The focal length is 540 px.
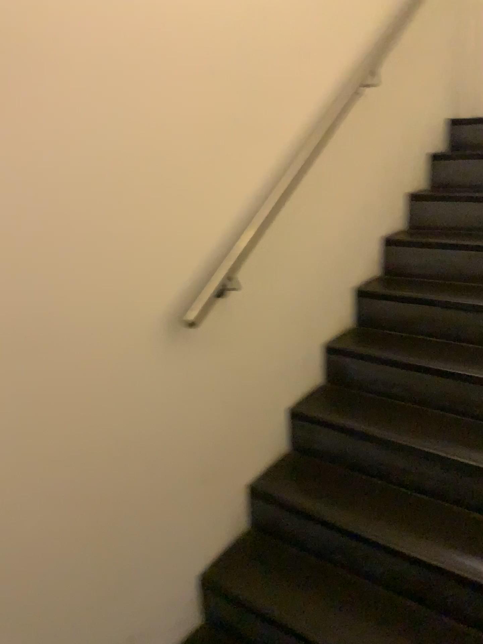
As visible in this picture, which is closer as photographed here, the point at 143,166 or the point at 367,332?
the point at 143,166

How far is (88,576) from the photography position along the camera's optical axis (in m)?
1.31

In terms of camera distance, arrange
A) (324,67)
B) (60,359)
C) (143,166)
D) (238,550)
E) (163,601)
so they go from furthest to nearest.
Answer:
(324,67), (238,550), (163,601), (143,166), (60,359)

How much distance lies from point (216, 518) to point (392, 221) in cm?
157

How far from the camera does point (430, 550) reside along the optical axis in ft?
4.90

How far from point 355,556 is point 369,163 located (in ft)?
5.02

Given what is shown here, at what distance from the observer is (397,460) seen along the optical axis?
1739mm

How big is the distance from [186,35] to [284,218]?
0.66 meters

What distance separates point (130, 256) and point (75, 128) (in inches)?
12.1

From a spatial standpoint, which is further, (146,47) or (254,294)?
(254,294)

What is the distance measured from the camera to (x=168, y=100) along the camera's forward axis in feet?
4.23

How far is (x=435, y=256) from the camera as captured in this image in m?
2.28

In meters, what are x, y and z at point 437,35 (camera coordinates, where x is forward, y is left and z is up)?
(2.72, -1.00, 1.41)

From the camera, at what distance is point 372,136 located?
7.41 feet

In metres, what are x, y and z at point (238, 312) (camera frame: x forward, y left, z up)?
(1.66, 0.00, 0.01)

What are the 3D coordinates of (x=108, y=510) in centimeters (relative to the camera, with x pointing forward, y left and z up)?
(133, 33, -48)

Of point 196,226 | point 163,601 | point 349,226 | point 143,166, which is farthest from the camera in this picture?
point 349,226

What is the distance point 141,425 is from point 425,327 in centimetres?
126

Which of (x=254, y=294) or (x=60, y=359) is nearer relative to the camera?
(x=60, y=359)

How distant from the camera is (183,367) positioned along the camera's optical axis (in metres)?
1.49

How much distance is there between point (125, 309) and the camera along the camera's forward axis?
128cm

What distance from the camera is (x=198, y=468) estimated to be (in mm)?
1606

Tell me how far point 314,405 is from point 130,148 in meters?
1.18
